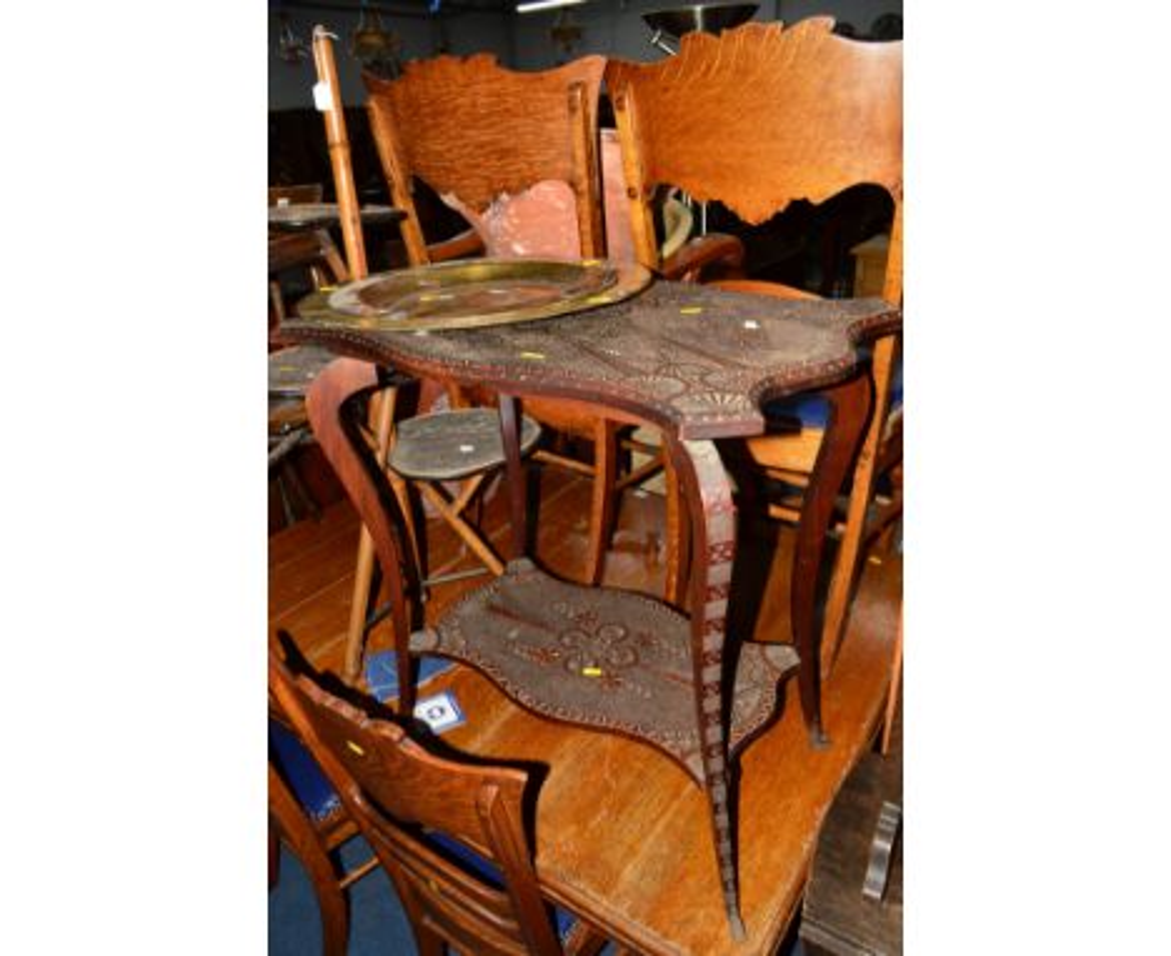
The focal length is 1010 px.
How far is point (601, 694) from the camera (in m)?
1.319
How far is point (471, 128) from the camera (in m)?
1.464
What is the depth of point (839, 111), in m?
1.243
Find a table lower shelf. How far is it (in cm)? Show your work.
Location: (601, 661)
Edges: (446, 616), (771, 711)
Size in pixels = sqrt((771 - 446)**2 + (711 - 616)**2) = 339 px
Physical size ~ 47.3 cm
Distance = focal length * physical size / size in pixels = 1010 * 47.3 / 339 = 140.9 cm
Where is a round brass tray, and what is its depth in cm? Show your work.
Location: (474, 294)
Edges: (301, 309), (649, 279)
Size in pixels = sqrt((649 - 301)**2 + (309 - 279)**2) = 349 px
Physical size ~ 41.4 cm
Distance = focal length * physical size / size in pixels = 1010 * 41.4 / 349 = 119.8 cm
